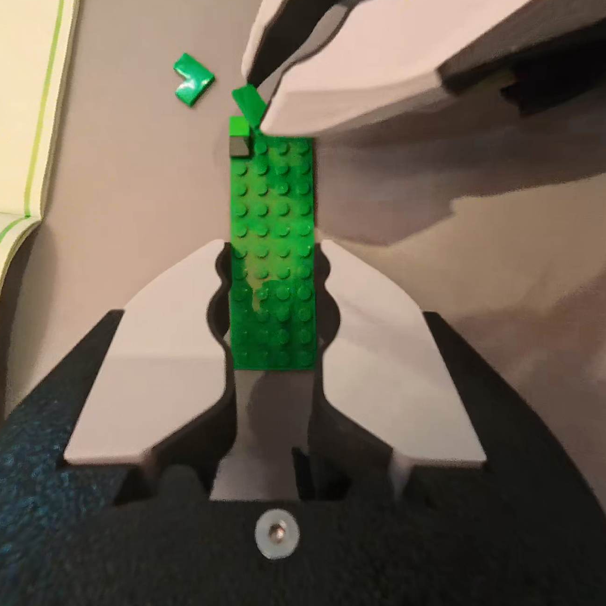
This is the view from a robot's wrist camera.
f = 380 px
If I'm looking through this camera, how far away is the spot at pixel (438, 171) in centimetres? Round it. Tell me briefly.
Answer: Roughly 15 centimeters from the viewpoint.
How far apart are the spot at pixel (451, 156) and the spot at pixel (479, 359) in real space, point to point in centimetres? Round it. Tell me briefly.
Answer: Just about 10 centimeters.
Please give distance of the spot at pixel (294, 363) from the spot at pixel (107, 18). Measure in centimetres. Round it. Tell me briefly.
Answer: approx 16 centimeters
What distance is there between the spot at pixel (438, 171) and the spot at pixel (464, 210) in centimetres? Round it. Tell me briefly.
Answer: Somewhere around 2 centimeters.
Work out how far the spot at pixel (97, 78) is from the camera's viewpoint. Measure in centimetres. Round it. Tell me briefly.
Answer: 14 centimeters, roughly.
Need the closer of the spot at pixel (479, 359) and the spot at pixel (451, 156) to the camera. Tell me briefly.
Answer: That would be the spot at pixel (479, 359).
Tell me how far into the scene the spot at pixel (464, 210) sits, measured from the camera. Measure in centimetres. Round it. Tell me briefly.
Answer: Depth: 15 centimeters.
